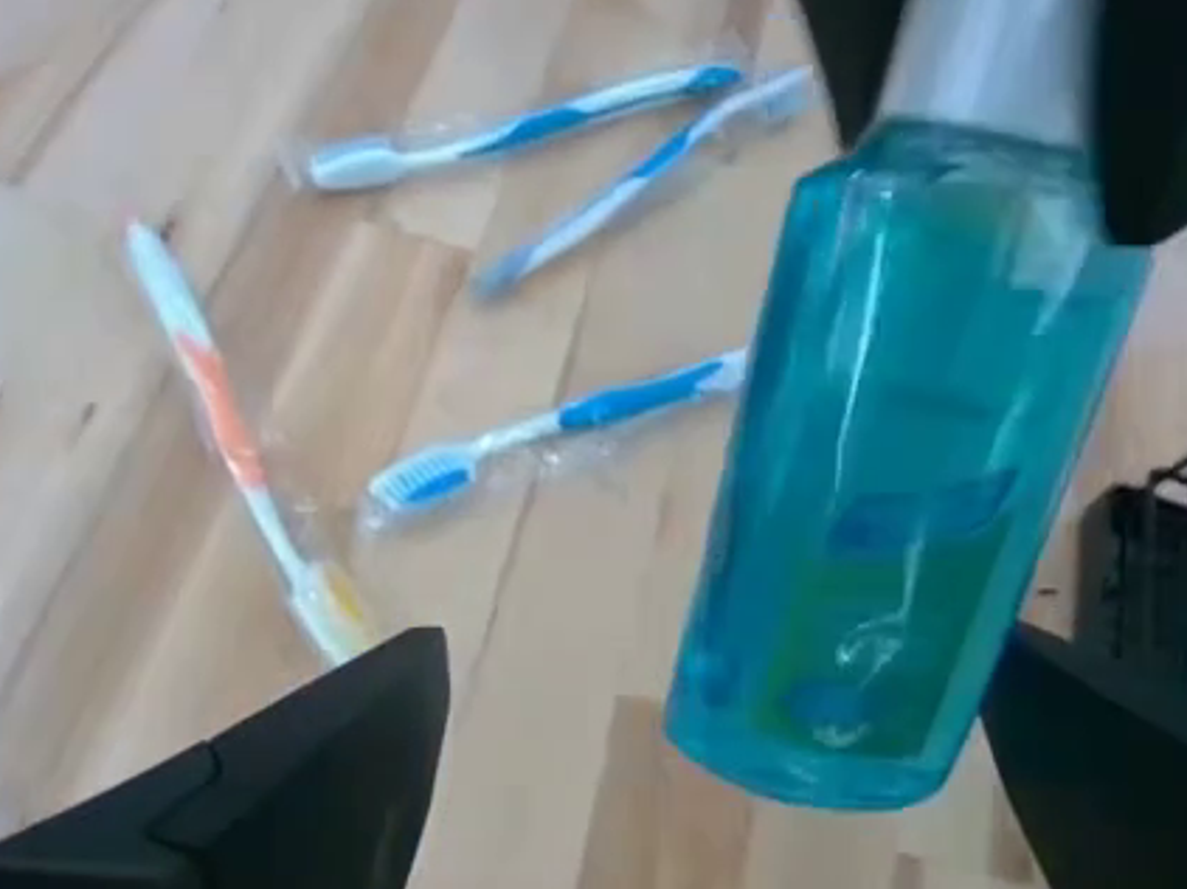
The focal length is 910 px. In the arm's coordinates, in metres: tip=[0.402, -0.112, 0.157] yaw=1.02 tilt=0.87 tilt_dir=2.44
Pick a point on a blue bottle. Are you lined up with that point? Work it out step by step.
Blue bottle: pixel (901, 482)
Spot straight below the gripper: (723, 648)
Gap right in the picture ≈ 0.009 m
Gap up in the picture ≈ 0.005 m
Picture right, in the arm's axes = (cos(yaw), sin(yaw)) = (cos(1.02), sin(1.02)) = (0.523, 0.852)
Picture up, in the arm's axes = (-sin(yaw), cos(yaw)) = (-0.852, 0.523)
Move = gap right · picture right + gap up · picture up = 0.009 · (0.523, 0.852) + 0.005 · (-0.852, 0.523) = (0.000, 0.010) m
New position = tip + move = (0.402, -0.112) + (0.000, 0.010) = (0.402, -0.102) m
Length of the move = √(0.000² + 0.010²) = 0.010 m
Lined up (within 0.02 m)? 0.010 < 0.02, so yes
